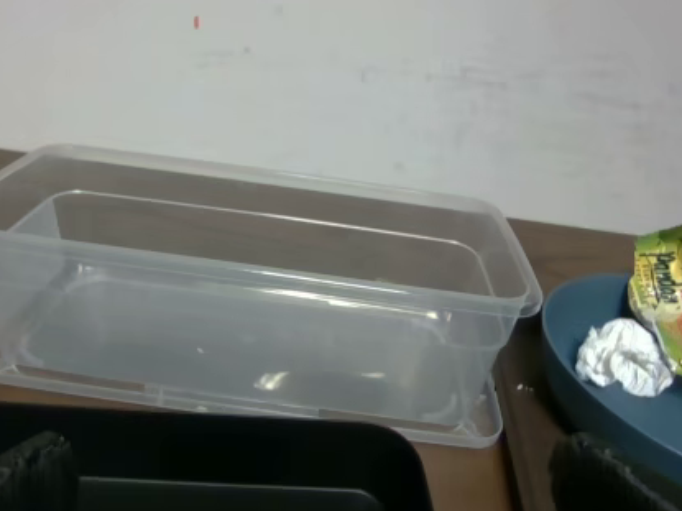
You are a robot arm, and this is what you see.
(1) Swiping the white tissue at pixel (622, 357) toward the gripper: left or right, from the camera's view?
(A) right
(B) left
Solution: B
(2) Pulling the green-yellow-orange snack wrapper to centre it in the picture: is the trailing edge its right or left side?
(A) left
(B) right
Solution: B
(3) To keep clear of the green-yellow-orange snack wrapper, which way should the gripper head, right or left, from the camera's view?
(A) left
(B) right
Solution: A
